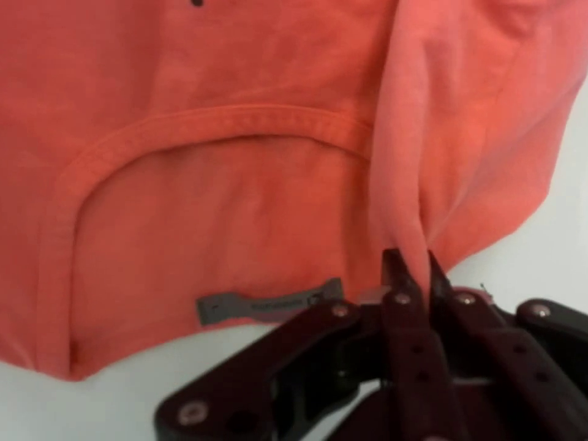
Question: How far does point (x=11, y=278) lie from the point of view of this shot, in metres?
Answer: 0.189 m.

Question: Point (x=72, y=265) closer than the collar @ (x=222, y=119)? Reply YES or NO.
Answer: NO.

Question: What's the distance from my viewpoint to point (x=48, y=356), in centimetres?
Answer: 20.2 cm.

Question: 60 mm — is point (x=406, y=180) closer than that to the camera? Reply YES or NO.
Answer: NO.

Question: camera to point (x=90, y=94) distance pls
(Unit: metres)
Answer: 0.162 m.

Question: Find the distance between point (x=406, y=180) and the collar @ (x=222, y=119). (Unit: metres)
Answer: 0.069 m.

